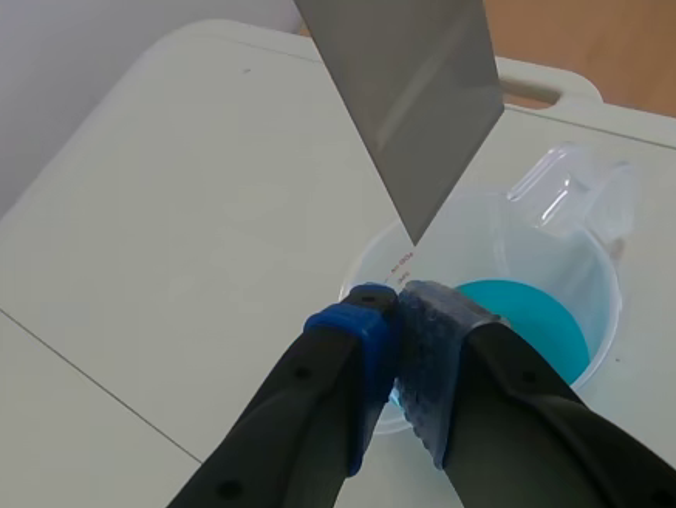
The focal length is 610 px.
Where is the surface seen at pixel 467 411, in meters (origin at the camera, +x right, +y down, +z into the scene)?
(0.022, 0.026, 0.099)

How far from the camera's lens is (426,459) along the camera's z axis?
0.265 metres

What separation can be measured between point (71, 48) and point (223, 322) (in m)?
0.382

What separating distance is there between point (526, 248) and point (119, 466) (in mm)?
232

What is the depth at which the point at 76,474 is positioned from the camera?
319mm

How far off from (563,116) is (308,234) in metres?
0.156

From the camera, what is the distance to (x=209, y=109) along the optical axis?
0.437m

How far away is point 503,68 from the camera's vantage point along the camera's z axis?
388 mm

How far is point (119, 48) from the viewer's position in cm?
61.9

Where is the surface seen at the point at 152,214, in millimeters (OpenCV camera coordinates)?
(-122, -26, 402)

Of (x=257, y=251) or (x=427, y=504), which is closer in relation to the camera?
(x=427, y=504)

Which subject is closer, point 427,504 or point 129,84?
point 427,504

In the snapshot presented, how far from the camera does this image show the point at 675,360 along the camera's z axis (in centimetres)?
25.4

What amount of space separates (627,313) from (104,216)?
0.328 meters

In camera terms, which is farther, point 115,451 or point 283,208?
point 283,208

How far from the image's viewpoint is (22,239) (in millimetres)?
432

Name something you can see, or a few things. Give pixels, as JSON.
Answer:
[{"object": "plate", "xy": [382, 45]}, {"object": "blue beaker", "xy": [525, 318]}]

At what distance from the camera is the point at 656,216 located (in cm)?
28.9
